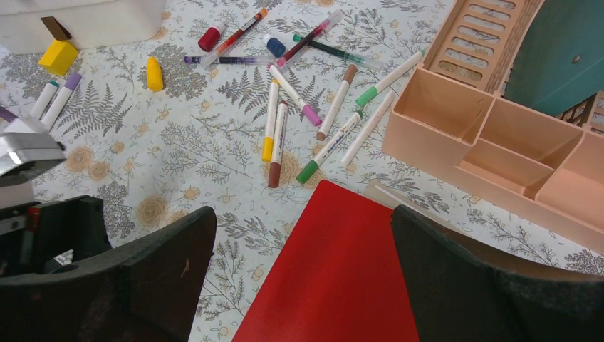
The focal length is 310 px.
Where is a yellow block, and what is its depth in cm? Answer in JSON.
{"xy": [59, 56], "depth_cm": 47.9}
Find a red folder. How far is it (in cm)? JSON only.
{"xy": [332, 296], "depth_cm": 30.3}
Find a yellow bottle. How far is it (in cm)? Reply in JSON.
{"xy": [154, 69], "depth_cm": 45.6}
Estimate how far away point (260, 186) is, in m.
0.39
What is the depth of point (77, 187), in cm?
41.3
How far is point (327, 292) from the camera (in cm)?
30.5
